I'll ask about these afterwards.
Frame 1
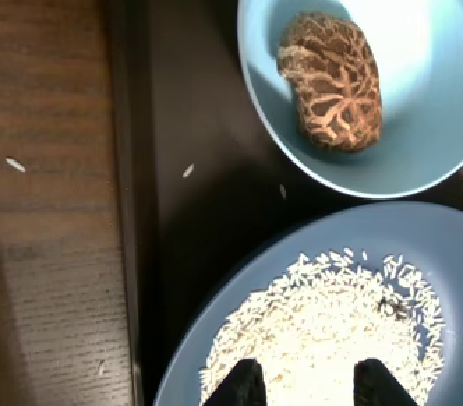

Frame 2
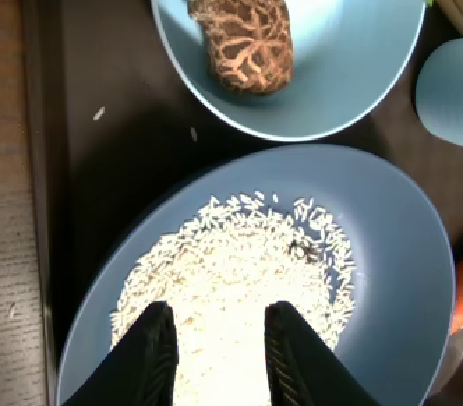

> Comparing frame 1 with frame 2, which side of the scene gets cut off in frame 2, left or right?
left
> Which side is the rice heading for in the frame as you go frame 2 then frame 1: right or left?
right
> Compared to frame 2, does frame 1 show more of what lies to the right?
no
